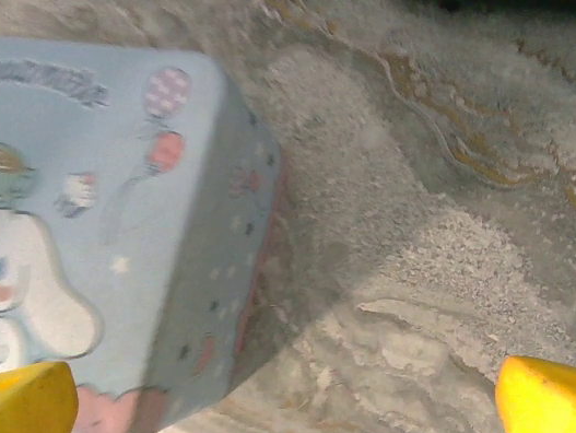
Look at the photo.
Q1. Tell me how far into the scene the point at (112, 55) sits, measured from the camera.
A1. 144mm.

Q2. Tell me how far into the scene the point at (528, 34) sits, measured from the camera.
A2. 179mm.

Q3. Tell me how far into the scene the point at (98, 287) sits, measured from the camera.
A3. 126mm.

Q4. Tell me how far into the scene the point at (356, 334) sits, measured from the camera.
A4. 176mm.

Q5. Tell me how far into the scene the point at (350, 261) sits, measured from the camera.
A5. 182mm.

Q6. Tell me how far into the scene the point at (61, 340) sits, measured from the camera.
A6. 127mm.

